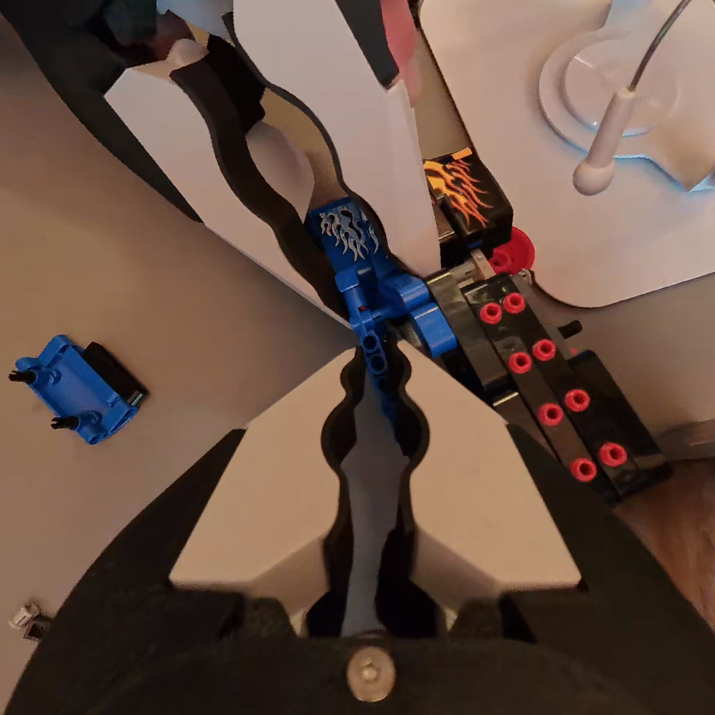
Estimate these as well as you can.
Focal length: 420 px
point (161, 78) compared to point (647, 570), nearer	point (647, 570)
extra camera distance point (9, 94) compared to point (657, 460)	7 inches
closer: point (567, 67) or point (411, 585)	point (411, 585)
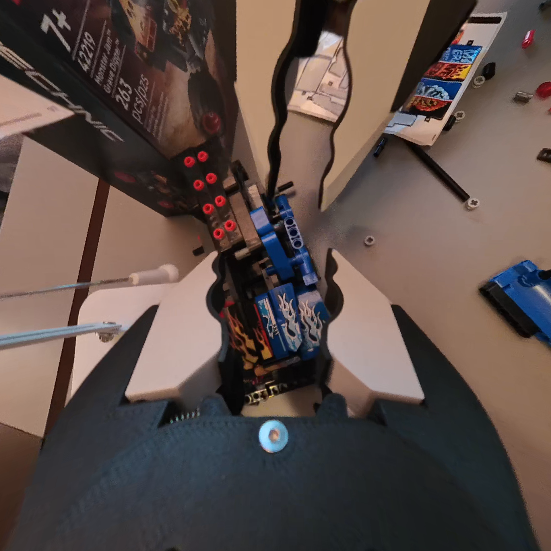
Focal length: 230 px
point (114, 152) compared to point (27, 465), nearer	point (114, 152)
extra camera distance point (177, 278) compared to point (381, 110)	5 inches
